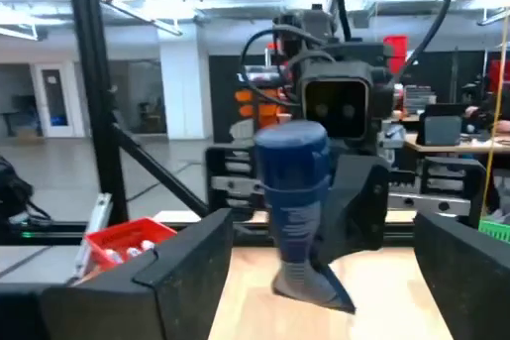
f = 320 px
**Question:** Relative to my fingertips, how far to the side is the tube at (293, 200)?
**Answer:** I'd say 0.3 in to the left.

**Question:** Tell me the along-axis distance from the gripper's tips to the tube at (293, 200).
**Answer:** 1.0 in from the fingertips.

